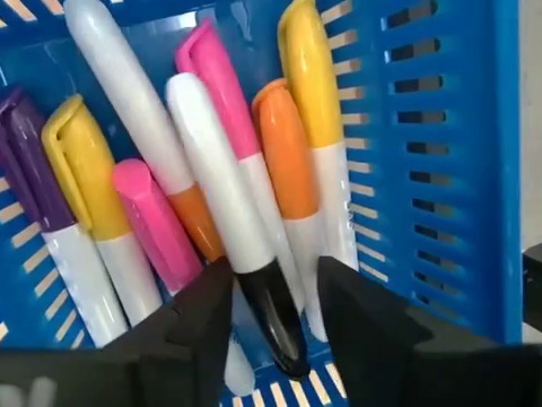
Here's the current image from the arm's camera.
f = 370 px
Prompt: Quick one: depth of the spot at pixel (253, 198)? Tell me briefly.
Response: In camera coordinates, the spot at pixel (253, 198) has a depth of 88 mm.

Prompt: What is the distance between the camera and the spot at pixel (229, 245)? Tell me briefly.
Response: The spot at pixel (229, 245) sits 87 mm from the camera.

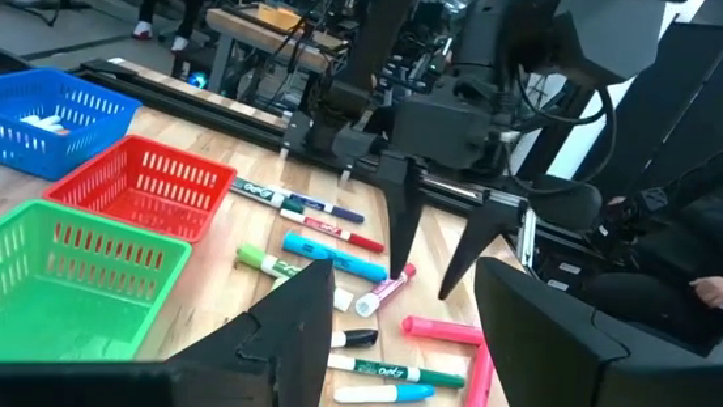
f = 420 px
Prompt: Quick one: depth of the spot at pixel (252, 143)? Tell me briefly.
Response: In camera coordinates, the spot at pixel (252, 143) has a depth of 690 mm.

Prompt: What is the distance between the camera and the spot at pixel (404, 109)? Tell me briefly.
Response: The spot at pixel (404, 109) sits 243 mm from the camera.

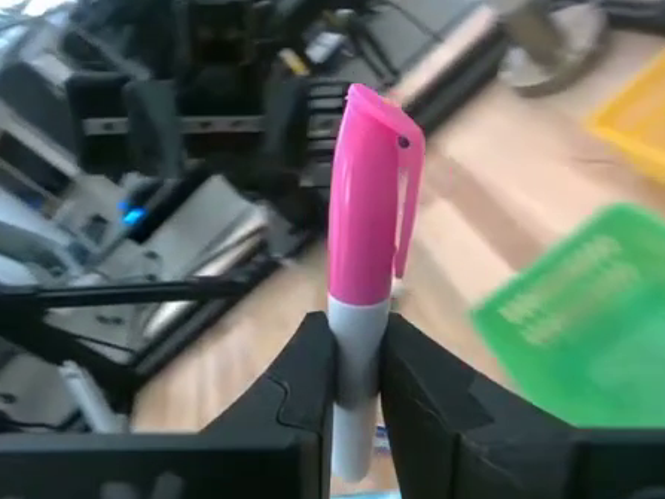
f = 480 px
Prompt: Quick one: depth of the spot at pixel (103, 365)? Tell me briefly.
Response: In camera coordinates, the spot at pixel (103, 365) has a depth of 643 mm.

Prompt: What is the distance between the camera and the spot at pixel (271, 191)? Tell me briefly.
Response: The spot at pixel (271, 191) sits 571 mm from the camera.

